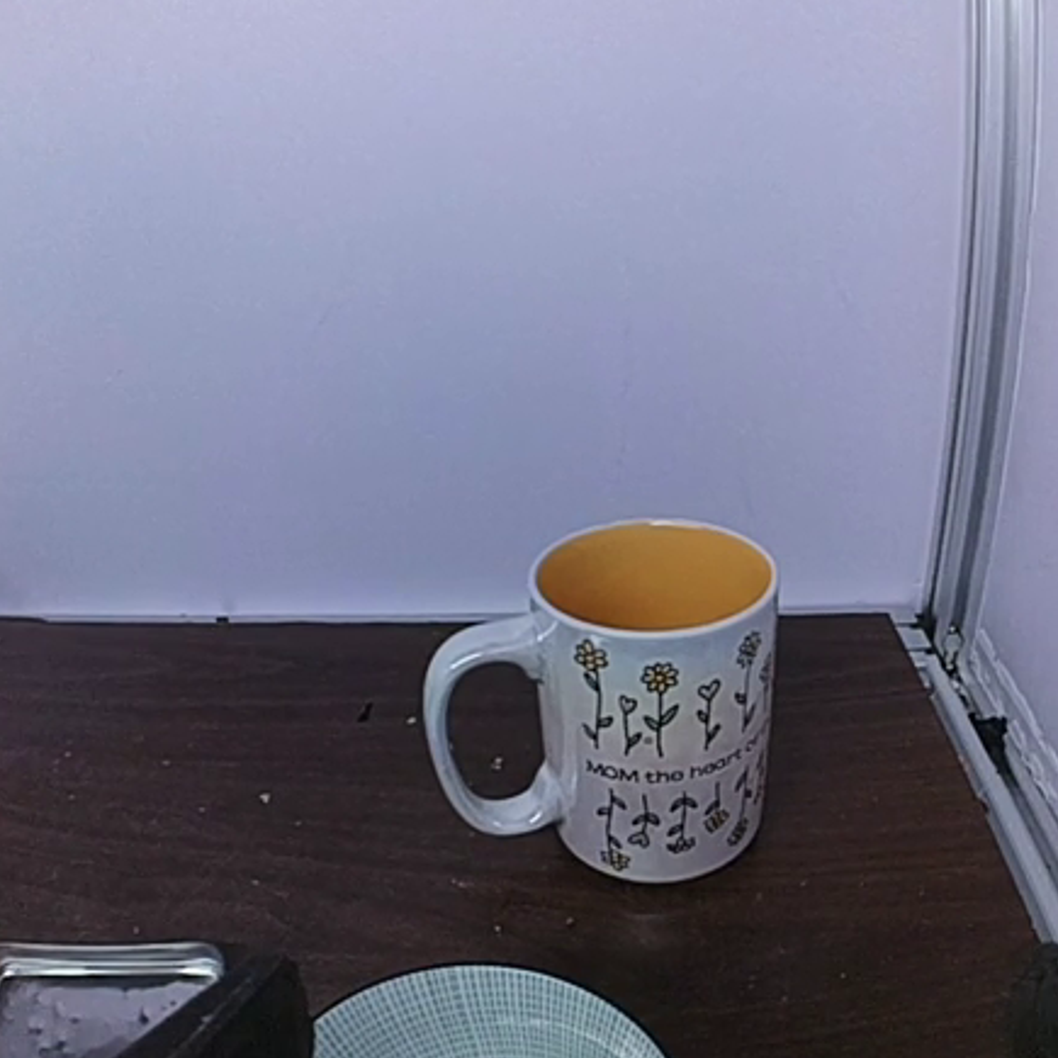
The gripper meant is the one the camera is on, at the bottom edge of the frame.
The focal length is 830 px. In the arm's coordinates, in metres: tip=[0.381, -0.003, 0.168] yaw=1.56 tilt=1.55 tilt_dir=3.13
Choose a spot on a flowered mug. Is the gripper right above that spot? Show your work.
Flowered mug: pixel (643, 640)
Spot straight below the gripper: below the picture
Error right in the picture ≈ -0.003 m
Error up in the picture ≈ 0.156 m
Picture right, in the arm's axes = (cos(yaw), sin(yaw)) = (cos(1.56), sin(1.56)) = (0.011, 1.000)
Picture up, in the arm's axes = (-sin(yaw), cos(yaw)) = (-1.000, 0.011)
Move = error right × picture right + error up × picture up = -0.003 × (0.011, 1.000) + 0.156 × (-1.000, 0.011) = (-0.156, -0.001) m
Goal = tip + move = (0.381, -0.003) + (-0.156, -0.001) = (0.225, -0.004) m
Length of the move = √((-0.156)² + (-0.001)²) = 0.156 m
Lined up (within 0.02 m)? 0.156 ≥ 0.02, so no
